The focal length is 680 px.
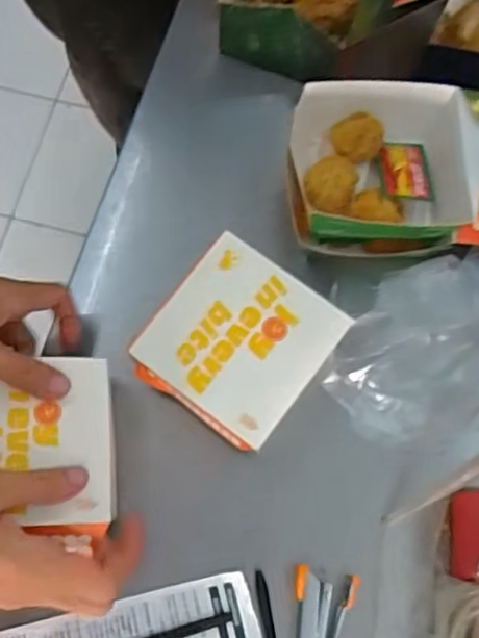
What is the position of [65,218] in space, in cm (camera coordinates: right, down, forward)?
(-39.6, -22.6, 156.8)

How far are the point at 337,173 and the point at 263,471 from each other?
21.3 centimetres

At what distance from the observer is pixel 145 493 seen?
47.7 centimetres

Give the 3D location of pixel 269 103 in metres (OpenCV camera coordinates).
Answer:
(0.024, -0.174, 0.571)

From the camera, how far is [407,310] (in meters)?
0.471

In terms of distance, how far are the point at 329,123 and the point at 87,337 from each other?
24.0 centimetres

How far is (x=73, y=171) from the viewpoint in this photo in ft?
5.181

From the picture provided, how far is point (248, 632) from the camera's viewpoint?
43.6 cm

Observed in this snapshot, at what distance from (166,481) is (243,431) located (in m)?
0.081

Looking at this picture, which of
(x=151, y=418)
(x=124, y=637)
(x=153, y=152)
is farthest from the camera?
(x=153, y=152)

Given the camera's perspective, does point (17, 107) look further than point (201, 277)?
Yes

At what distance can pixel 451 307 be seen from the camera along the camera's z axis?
18.32 inches

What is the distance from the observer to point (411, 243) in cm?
48.0

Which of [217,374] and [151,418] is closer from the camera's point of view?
[217,374]

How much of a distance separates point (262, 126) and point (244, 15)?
0.269 feet

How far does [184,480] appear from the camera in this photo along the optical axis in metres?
0.476

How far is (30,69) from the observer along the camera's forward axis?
5.379 ft

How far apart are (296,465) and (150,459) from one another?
105 millimetres

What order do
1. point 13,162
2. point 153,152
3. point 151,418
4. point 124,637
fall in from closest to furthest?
point 124,637, point 151,418, point 153,152, point 13,162

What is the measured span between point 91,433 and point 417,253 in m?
0.256

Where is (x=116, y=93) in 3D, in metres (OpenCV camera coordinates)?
(-0.201, -0.365, 1.140)

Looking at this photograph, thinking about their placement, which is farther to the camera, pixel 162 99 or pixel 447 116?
pixel 162 99

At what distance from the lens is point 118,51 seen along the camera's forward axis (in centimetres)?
101.7
